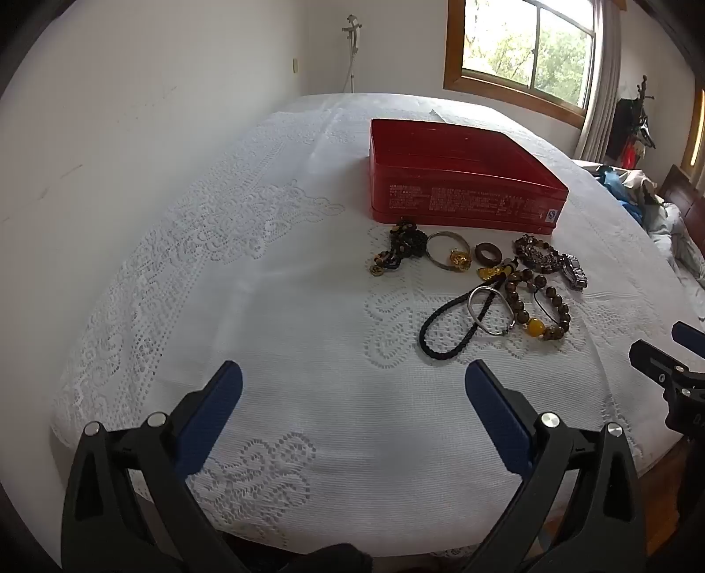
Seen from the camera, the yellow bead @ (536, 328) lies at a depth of 18.7 cm.
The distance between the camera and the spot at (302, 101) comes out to 91.8 cm.
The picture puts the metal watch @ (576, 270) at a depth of 22.6 cm.
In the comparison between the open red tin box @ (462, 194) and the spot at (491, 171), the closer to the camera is the open red tin box @ (462, 194).
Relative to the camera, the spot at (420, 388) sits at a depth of 17.2 cm.
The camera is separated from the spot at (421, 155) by 43.9 cm.
